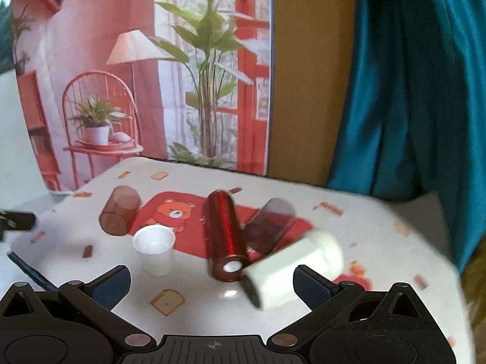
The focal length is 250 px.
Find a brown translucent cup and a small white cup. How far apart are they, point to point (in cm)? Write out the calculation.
Brown translucent cup: at (116, 218), depth ≈ 46.0 cm
Small white cup: at (153, 242), depth ≈ 40.6 cm
Gap across the image ≈ 9.7 cm
Depth gap = 46.0 - 40.6 = 5.4 cm
Distance = √(gap across the image² + depth gap²) = √(9.7² + 5.4²) = 11.1 cm
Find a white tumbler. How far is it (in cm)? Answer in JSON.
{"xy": [267, 280], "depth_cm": 31.2}
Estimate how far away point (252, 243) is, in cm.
41.3
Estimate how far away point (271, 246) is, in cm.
41.2
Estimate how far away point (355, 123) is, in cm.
48.6
